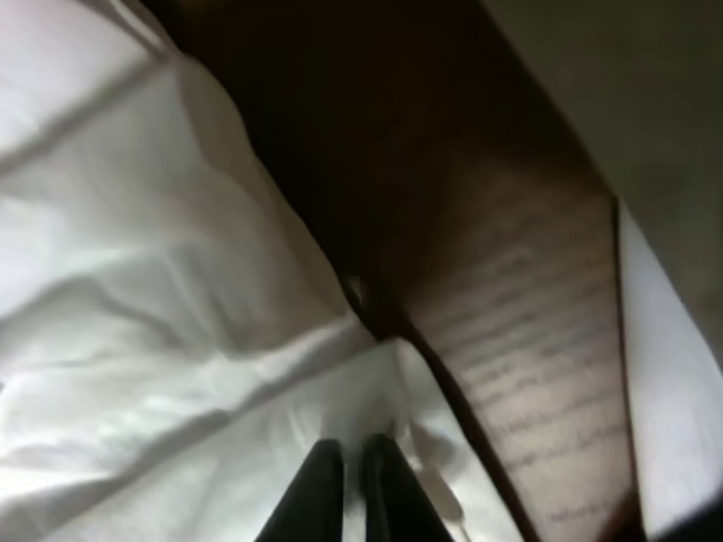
### Estimate the distance from the camera to point <318, 475>. [cm] Answer in a sentence.
From the lens, point <318, 475> is about 7.6 cm away.

### does point <410, 114> exceed 6 cm in distance from the camera
Yes or no?
yes

### What's the z-distance of point <263, 79> from the camera (cm)? Answer in a sentence.
Point <263, 79> has a depth from the camera of 9.1 cm.

### What is the depth value of point <404, 363> (cm)? Answer in a sentence.
Along the camera's viewing axis, point <404, 363> is 10.4 cm out.

### Estimate depth: point <457, 245>. [cm] Answer in a sentence.
The camera's distance to point <457, 245> comes out to 9.7 cm.

### Camera-to-point <429, 420> range (cm)? Answer in a sentence.
The estimated depth of point <429, 420> from the camera is 11.0 cm.

### What distance separates point <435, 266> from the camera (cm)? Answer in a sentence.
The distance from the camera to point <435, 266> is 10.0 cm.

